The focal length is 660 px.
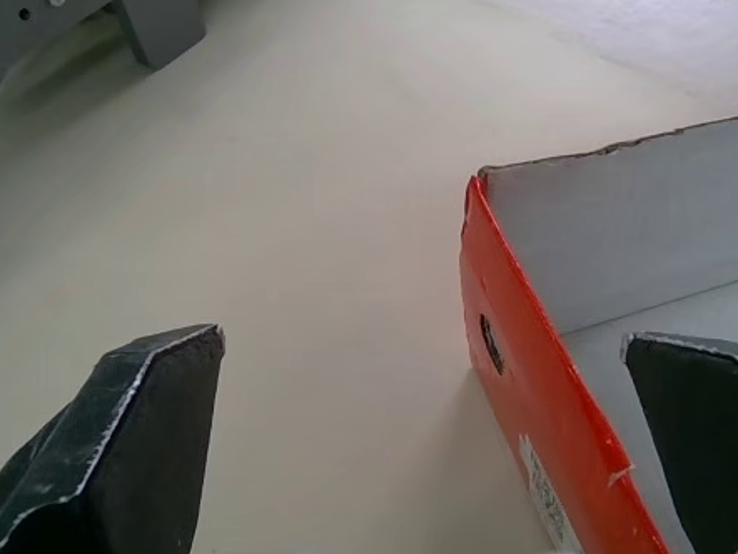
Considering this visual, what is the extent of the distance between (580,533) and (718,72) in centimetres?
23.9

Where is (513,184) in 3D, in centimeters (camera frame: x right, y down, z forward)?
(3.4, -2.2, 15.7)

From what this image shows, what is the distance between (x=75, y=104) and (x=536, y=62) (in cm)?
21.6

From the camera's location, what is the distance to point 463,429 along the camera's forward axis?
0.616 ft

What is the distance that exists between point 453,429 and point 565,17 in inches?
8.95

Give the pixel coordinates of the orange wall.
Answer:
(553, 418)

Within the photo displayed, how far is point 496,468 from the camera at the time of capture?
7.06 inches

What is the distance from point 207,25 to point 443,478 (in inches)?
10.81

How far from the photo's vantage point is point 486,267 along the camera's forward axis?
15.0cm

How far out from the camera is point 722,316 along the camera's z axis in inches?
8.30

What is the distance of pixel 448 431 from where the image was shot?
7.40 inches

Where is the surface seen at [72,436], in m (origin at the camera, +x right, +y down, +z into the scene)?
(-0.029, 0.015, 0.063)

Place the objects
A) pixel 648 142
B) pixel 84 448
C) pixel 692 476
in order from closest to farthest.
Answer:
pixel 84 448, pixel 692 476, pixel 648 142

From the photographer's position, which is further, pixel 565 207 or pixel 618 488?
pixel 565 207

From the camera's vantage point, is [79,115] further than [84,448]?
Yes

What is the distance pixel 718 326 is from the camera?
0.685 feet

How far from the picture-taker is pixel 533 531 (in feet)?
0.547

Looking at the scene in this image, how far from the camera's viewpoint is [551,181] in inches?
6.29
